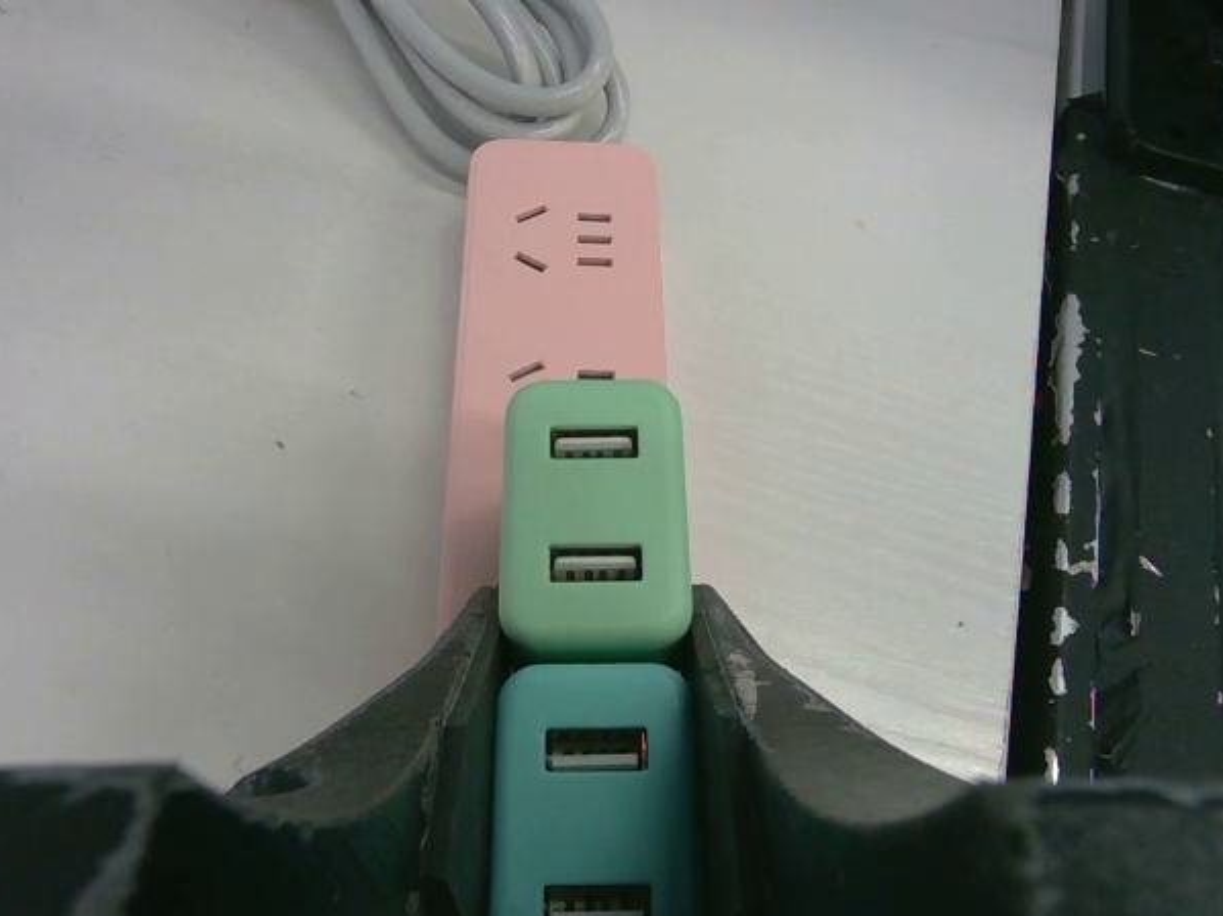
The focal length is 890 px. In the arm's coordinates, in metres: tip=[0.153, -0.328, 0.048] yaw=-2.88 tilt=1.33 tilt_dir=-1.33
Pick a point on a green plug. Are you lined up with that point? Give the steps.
Green plug: pixel (594, 512)
Where the gripper would land if lowered straight down: (601, 603)
Error right in the picture ≈ -0.003 m
Error up in the picture ≈ 0.002 m
Picture right, in the arm's axes = (cos(yaw), sin(yaw)) = (cos(-2.88), sin(-2.88)) = (-0.966, -0.259)
Picture up, in the arm's axes = (-sin(yaw), cos(yaw)) = (0.259, -0.966)
Move = error right × picture right + error up × picture up = -0.003 × (-0.966, -0.259) + 0.002 × (0.259, -0.966) = (0.003, -0.001) m
Goal = tip + move = (0.153, -0.328) + (0.003, -0.001) = (0.156, -0.329) m
Distance to move = √(0.003² + (-0.001)²) = 0.003 m
Lined up (within 0.02 m)? 0.003 < 0.02, so yes
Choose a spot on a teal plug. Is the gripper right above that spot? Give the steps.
Teal plug: pixel (592, 818)
Where the gripper would land if lowered straight down: (601, 603)
Error right in the picture ≈ -0.003 m
Error up in the picture ≈ -0.038 m
Picture right, in the arm's axes = (cos(yaw), sin(yaw)) = (cos(-2.88), sin(-2.88)) = (-0.966, -0.259)
Picture up, in the arm's axes = (-sin(yaw), cos(yaw)) = (0.259, -0.966)
Move = error right × picture right + error up × picture up = -0.003 × (-0.966, -0.259) + (-0.038) × (0.259, -0.966) = (-0.007, 0.037) m
Goal = tip + move = (0.153, -0.328) + (-0.007, 0.037) = (0.146, -0.291) m
Distance to move = √((-0.007)² + 0.037²) = 0.038 m
Lined up (within 0.02 m)? 0.038 ≥ 0.02, so no
